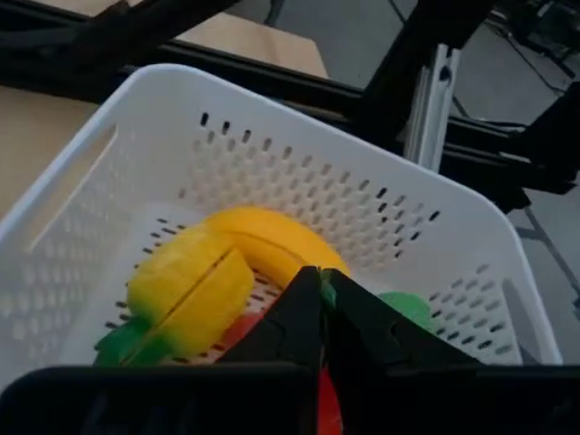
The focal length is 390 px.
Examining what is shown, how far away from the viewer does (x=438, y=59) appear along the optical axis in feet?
0.86

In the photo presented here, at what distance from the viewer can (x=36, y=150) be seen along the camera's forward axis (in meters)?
0.23

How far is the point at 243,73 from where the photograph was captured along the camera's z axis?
12.06 inches

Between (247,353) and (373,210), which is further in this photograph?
(373,210)

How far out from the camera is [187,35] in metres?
0.34

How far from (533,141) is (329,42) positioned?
1.86 metres

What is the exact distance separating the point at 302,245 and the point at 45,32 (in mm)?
202

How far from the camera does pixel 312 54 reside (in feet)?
1.34

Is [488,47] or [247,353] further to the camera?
[488,47]

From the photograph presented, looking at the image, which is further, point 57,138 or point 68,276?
point 57,138

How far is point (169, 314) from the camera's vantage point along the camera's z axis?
0.519ft

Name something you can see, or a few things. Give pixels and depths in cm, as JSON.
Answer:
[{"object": "long yellow toy banana", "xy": [277, 248], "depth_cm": 20.3}, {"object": "white perforated plastic basket", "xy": [53, 230], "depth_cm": 13.4}]

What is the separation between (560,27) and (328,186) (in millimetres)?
4093

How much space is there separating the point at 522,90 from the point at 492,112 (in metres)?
0.73

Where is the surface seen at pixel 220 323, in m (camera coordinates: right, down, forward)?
(-0.030, 0.046, 0.169)

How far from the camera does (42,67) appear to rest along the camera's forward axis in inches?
9.54

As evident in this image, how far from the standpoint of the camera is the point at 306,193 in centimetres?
21.9

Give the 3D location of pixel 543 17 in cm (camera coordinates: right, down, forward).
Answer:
(209.1, -165.3, 324.0)
